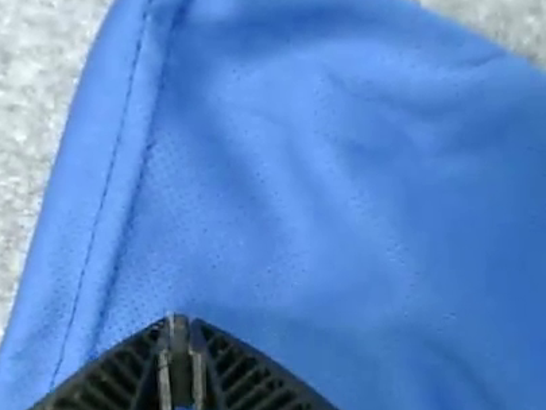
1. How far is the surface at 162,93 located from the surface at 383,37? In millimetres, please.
43 mm
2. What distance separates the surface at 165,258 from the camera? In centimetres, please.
12.2 cm
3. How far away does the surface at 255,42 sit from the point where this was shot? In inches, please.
4.7 in
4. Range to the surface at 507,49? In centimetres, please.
13.0 cm
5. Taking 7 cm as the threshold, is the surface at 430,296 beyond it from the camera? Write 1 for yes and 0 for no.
1
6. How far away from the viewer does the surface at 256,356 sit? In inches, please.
4.3 in
